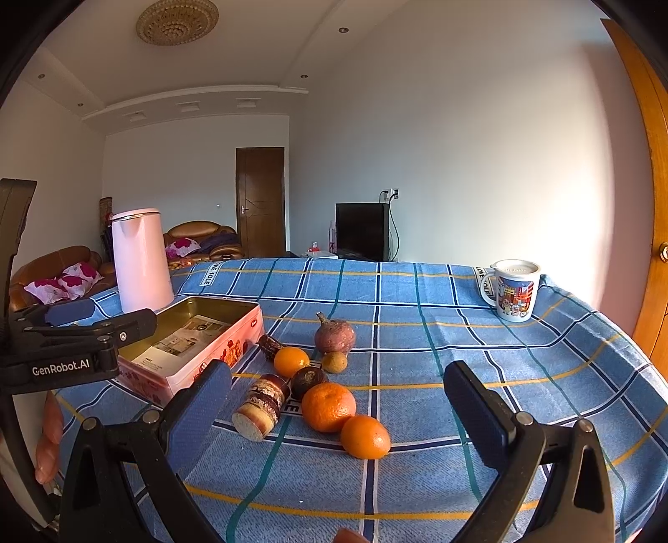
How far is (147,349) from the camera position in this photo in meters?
0.296

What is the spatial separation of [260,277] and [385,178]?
5.360ft

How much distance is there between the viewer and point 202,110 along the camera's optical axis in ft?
10.094

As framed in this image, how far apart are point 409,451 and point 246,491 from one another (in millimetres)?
129

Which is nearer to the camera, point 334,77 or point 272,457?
point 272,457

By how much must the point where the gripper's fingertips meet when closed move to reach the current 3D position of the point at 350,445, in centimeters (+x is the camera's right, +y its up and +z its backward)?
(0.9, -8.3, -4.0)

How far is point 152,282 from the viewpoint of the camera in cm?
43.4

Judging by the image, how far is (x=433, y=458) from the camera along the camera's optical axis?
159mm

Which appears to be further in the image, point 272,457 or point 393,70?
point 393,70

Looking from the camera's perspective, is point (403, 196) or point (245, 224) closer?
point (403, 196)

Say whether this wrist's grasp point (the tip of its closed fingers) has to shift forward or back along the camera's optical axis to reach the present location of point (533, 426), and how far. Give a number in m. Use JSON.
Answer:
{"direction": "back", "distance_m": 0.075}

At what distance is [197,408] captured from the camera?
0.074m

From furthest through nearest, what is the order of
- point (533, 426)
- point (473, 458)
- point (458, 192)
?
point (458, 192)
point (473, 458)
point (533, 426)

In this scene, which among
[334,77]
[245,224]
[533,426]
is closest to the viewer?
[533,426]

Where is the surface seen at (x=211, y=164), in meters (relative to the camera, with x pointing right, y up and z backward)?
(-2.132, 2.094, -3.638)

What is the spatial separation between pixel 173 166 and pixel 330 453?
4715 millimetres

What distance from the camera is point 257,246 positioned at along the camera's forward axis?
445.1 cm

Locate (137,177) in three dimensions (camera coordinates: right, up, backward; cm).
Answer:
(-339.0, 186.5, -306.4)

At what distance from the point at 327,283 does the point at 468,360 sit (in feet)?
1.024

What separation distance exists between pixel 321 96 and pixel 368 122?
1.328 m

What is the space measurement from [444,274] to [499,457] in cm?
49.1

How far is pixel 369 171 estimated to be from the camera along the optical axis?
202.2cm

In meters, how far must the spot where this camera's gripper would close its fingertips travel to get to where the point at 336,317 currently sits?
0.294

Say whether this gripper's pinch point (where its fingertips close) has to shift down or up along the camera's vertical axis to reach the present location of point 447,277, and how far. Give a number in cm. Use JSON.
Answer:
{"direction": "up", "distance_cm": 5.8}

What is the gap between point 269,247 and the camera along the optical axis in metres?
4.553

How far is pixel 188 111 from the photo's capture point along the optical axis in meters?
2.944

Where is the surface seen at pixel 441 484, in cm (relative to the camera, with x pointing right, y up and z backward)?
(7.7, -14.4, -13.5)
